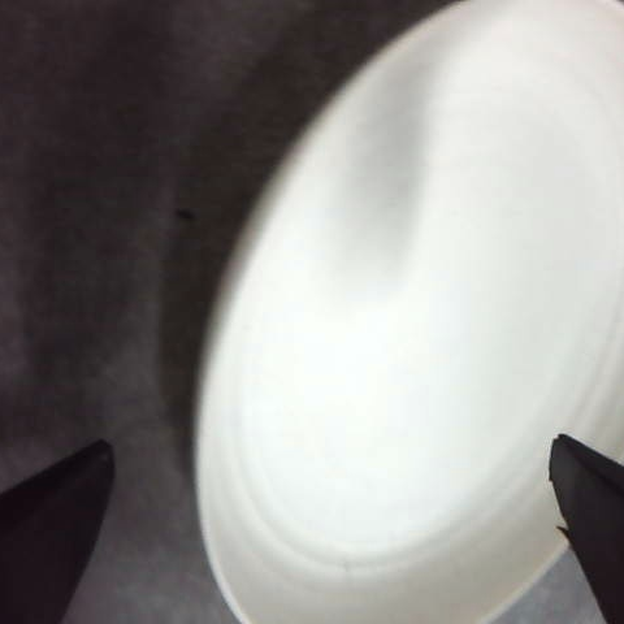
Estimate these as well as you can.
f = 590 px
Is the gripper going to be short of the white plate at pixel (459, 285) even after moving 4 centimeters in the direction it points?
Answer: yes
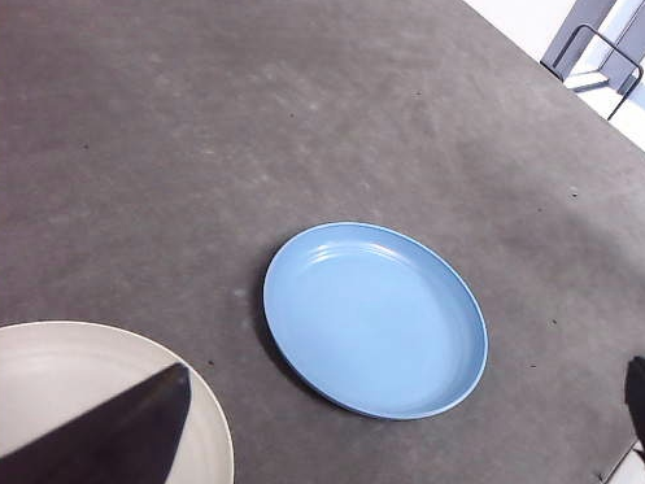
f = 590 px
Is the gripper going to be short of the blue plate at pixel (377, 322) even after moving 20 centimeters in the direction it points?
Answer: yes
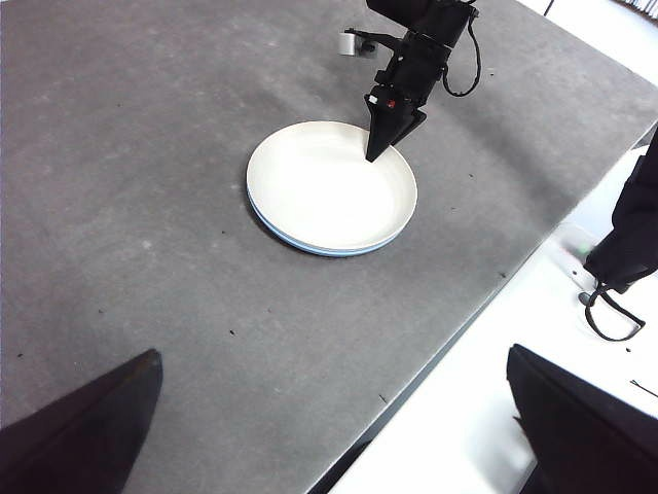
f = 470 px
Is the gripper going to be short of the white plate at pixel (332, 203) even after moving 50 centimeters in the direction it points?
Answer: no
